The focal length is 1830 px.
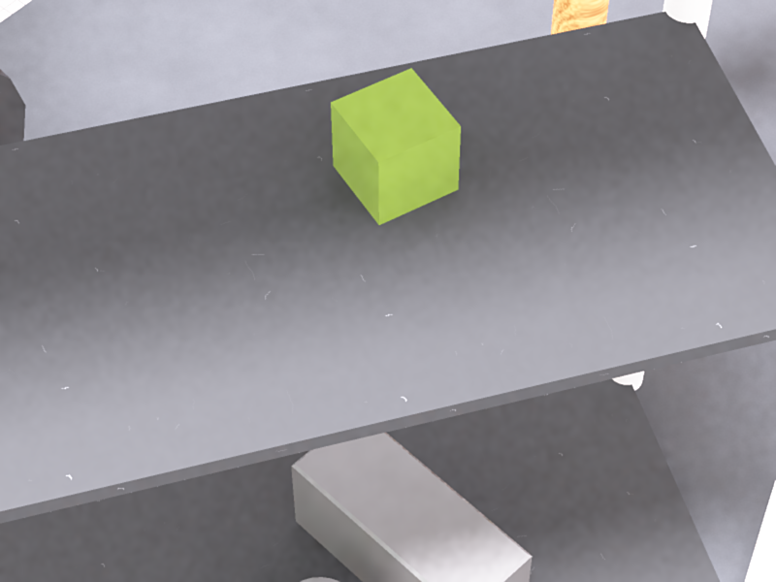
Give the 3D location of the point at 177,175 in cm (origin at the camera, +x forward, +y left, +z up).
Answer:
(64.8, 7.5, 4.1)

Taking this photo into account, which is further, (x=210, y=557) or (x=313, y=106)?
(x=210, y=557)

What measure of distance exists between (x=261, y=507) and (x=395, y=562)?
93 millimetres

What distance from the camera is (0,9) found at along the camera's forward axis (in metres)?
2.294

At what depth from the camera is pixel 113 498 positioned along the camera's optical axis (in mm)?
844

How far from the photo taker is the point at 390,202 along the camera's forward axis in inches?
24.69

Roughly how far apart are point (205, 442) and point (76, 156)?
0.439 feet

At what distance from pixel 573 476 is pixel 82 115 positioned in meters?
0.348

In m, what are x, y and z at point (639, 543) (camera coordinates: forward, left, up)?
(0.828, -0.114, -0.115)

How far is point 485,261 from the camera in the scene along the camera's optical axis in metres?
0.623

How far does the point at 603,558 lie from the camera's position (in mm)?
823

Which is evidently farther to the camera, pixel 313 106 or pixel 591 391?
pixel 591 391

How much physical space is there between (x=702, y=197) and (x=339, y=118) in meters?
0.131

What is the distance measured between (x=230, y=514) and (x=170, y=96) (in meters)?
0.277

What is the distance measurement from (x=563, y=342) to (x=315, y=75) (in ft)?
1.487

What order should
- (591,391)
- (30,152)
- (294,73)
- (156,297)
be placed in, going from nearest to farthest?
(156,297) < (30,152) < (591,391) < (294,73)

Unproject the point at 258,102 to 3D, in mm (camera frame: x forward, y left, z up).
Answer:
(670, 47, 69)

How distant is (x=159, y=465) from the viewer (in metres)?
0.573

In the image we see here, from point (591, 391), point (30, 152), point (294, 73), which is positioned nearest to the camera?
point (30, 152)

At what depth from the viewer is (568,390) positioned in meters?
0.880

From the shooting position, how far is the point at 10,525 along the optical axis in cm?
83.5

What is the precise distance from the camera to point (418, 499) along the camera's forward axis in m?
0.785
